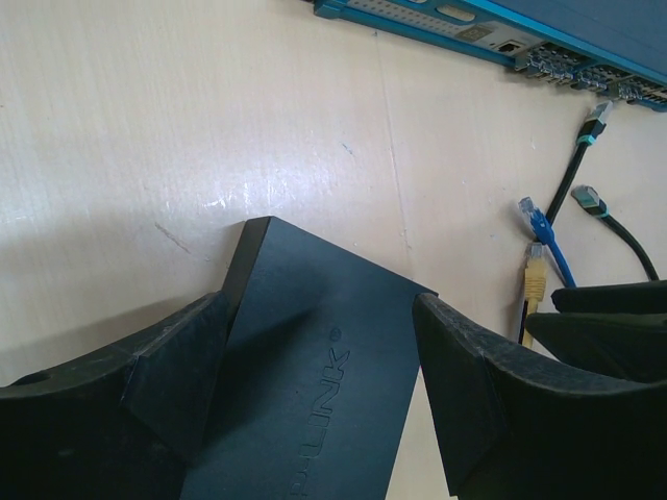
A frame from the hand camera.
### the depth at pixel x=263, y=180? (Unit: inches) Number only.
7.0

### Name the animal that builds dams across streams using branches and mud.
The beaver builds dams from branches and mud.

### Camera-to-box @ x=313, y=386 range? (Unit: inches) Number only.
6.2

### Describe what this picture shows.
A dark gripper is reaching around a black box-shaped device on a pale table, with network cable ends and a blue piece of networking equipment nearby.

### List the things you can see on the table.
Black box-shaped device, network cables, blue network device

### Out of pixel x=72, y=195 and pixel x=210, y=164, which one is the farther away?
pixel x=210, y=164

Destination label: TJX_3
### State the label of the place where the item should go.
TJX_3

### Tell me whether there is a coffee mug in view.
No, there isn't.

